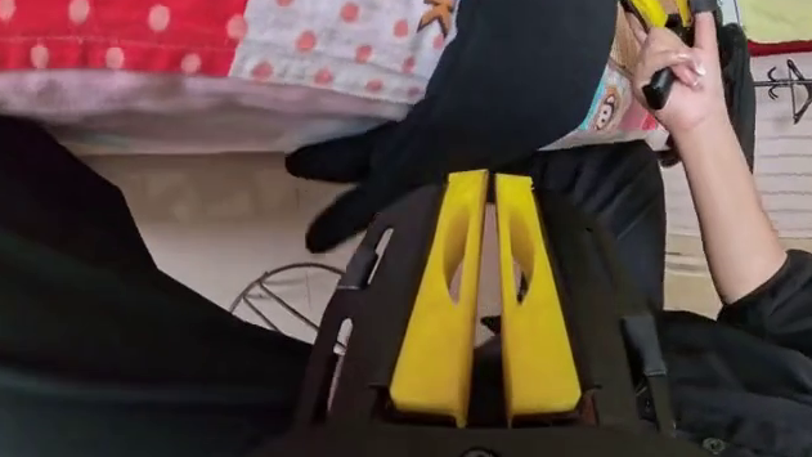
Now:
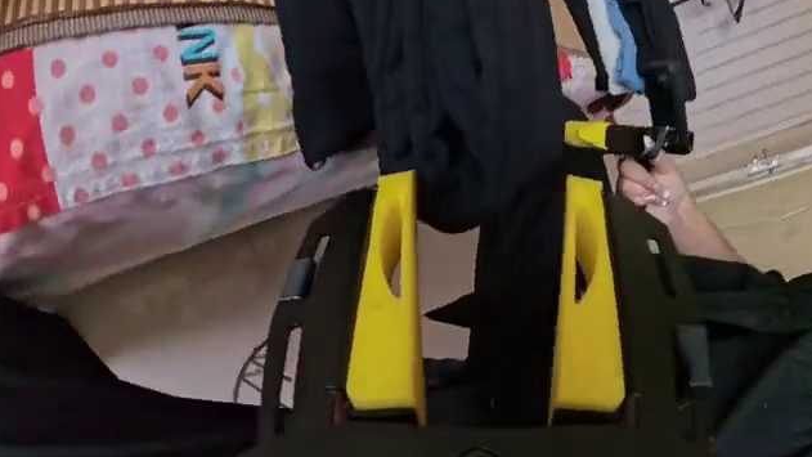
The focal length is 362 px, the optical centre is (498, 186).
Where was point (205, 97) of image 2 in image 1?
[433, 27]
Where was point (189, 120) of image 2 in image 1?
[412, 44]
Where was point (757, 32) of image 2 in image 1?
[809, 138]
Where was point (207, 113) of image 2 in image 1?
[427, 45]
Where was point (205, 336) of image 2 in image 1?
[217, 245]
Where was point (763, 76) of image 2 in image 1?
[801, 181]
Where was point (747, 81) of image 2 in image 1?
[784, 180]
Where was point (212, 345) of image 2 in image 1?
[221, 257]
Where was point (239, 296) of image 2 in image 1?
[265, 218]
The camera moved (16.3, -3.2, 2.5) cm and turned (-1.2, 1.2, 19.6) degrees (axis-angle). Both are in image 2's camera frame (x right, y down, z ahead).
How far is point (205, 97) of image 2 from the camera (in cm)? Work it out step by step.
Match in image 1: (433, 27)
Lens distortion: too large to triangulate
Estimated depth: about 26.1 cm
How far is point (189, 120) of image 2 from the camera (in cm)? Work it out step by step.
Match in image 1: (412, 44)
Lens distortion: too large to triangulate
Estimated depth: about 25.2 cm
